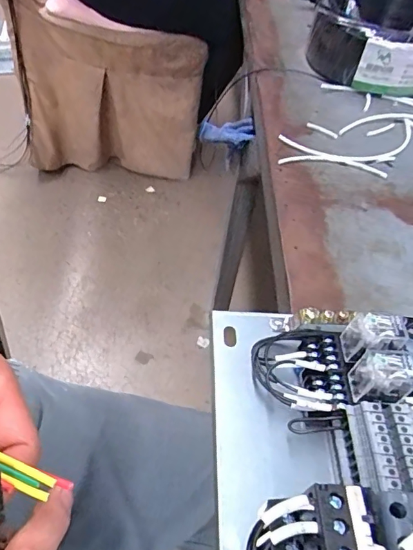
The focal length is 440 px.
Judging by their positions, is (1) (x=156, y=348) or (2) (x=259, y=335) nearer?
(2) (x=259, y=335)

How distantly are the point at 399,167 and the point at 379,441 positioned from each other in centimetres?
36.8

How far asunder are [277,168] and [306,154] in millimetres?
40

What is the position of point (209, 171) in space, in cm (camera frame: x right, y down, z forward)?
(-0.2, -33.1, 150.0)

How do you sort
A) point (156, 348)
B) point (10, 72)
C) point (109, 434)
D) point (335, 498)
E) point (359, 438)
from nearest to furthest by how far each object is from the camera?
point (335, 498) → point (359, 438) → point (109, 434) → point (156, 348) → point (10, 72)

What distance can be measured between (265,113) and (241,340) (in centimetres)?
35.7

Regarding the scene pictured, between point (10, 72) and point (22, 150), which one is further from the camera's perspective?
point (10, 72)

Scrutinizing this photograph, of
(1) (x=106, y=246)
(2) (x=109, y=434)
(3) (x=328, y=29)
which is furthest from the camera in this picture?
(1) (x=106, y=246)

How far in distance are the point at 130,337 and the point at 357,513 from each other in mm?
938

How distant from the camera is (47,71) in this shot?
46.92 inches

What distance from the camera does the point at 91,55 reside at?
1173 mm

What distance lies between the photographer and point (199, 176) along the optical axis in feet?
4.993

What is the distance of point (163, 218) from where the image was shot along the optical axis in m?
1.387

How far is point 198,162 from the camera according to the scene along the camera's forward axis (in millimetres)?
1477

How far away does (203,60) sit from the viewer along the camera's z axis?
1186 mm

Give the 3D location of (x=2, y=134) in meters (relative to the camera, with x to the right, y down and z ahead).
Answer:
(-0.715, -0.484, 1.497)

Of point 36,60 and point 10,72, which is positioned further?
point 10,72

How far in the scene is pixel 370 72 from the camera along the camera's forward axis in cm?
62.2

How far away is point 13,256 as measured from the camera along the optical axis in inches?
46.82

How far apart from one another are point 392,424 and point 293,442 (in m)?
0.065

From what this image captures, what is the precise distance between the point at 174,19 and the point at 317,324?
989 mm

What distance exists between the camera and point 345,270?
440 millimetres

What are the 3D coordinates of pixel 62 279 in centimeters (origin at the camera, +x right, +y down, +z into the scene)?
(-39.3, 1.6, 115.4)
